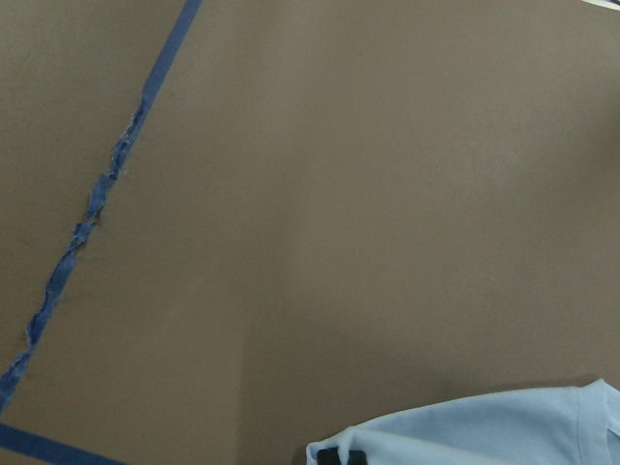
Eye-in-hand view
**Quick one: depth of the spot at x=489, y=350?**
10.5 in

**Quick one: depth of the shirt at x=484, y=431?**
9.8 in

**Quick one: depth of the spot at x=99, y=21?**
11.7 in

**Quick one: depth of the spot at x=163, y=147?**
10.9 in

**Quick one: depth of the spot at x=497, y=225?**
11.4 in

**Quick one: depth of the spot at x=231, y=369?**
9.7 in

